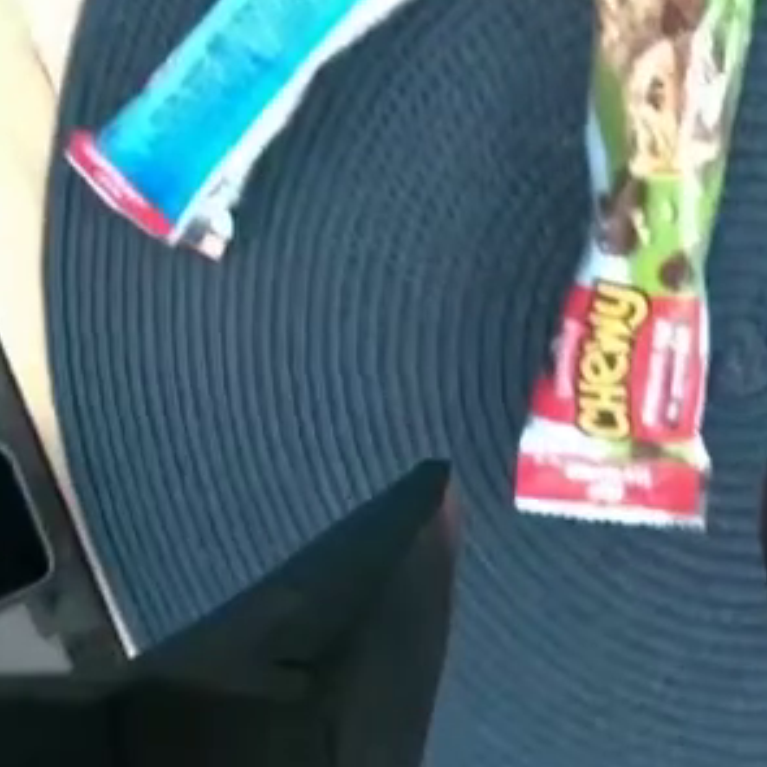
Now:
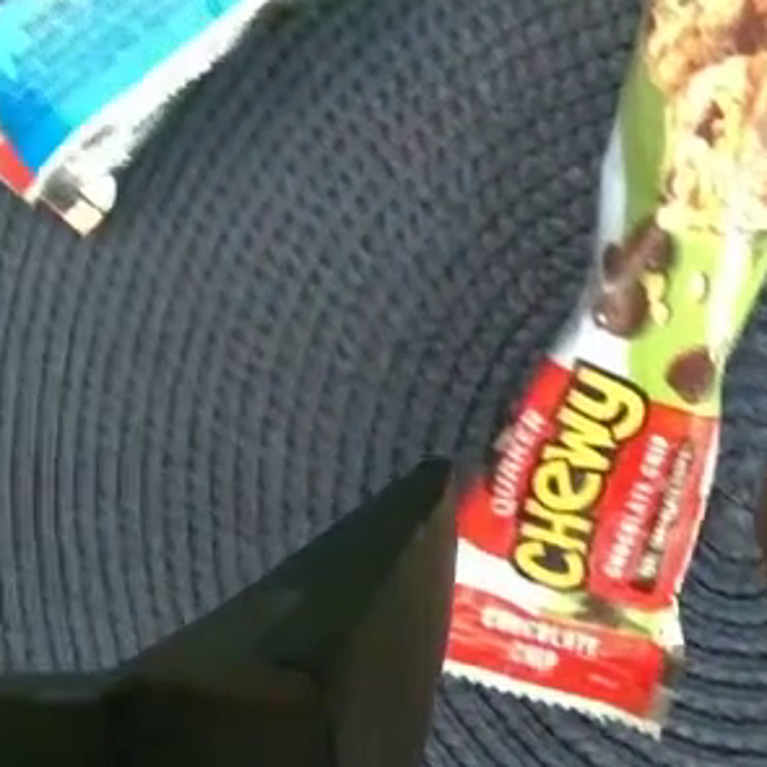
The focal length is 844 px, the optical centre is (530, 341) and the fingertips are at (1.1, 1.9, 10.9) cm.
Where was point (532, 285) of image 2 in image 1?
[552, 228]
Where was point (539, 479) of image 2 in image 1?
[585, 366]
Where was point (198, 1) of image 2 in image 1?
[270, 74]
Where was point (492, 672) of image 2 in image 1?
[582, 506]
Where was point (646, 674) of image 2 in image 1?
[687, 489]
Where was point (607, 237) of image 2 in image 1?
[598, 187]
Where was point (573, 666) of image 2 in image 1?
[635, 493]
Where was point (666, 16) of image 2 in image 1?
[610, 17]
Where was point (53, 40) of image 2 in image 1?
[172, 124]
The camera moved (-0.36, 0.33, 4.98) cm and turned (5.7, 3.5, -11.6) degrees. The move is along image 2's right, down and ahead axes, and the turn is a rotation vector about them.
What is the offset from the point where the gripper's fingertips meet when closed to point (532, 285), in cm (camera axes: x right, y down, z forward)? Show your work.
Match in image 1: (552, 228)
Lens distortion: small
With the camera's turn undone = (552, 228) rotated by (-5.7, -3.5, 11.6) degrees = (514, 314)
Parallax in y = 314 - 285 = 29 px
Pixels from centre = 314 - 341 = -27 px
Depth = (focal length * move down - pixels from centre * move ahead) / parallax = (844 * 0.33 - (-27) * 4.98) / 29 = (278.52 - (-134.46)) / 29 = 412.98 / 29 = 14.2 cm
Right of the camera = (x - centre x) * depth / focal length = (532 - 530) * 14.2 / 844 = 0.0 cm
Down from the camera = (y - centre y) * depth / focal length = (285 - 341) * 14.2 / 844 = -0.9 cm
From the fingertips = (right, down, depth) - fingertips = (0.0, -0.9, 14.2) - (1.1, 1.9, 10.9) = (-1.1, -2.8, 3.3) cm
Between the fingers? no
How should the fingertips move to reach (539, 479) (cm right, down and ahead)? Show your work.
Match in image 1: (585, 366)
Lens distortion: small
With the camera's turn undone = (585, 366) rotated by (-5.7, -3.5, 11.6) degrees = (519, 455)
Parallax in y = 455 - 479 = -24 px
Pixels from centre = 455 - 341 = 114 px
Depth = (focal length * move down - pixels from centre * move ahead) / parallax = (844 * 0.33 - 114 * 4.98) / (-24) = (278.52 - 567.72) / (-24) = -289.2 / (-24) = 12.0 cm
Right of the camera = (x - centre x) * depth / focal length = (539 - 530) * 12.0 / 844 = 0.1 cm
Down from the camera = (y - centre y) * depth / focal length = (479 - 341) * 12.0 / 844 = 2.0 cm
From the fingertips = (right, down, depth) - fingertips = (0.1, 2.0, 12.0) - (1.1, 1.9, 10.9) = (-1.0, 0.1, 1.1) cm
Between the fingers? maybe
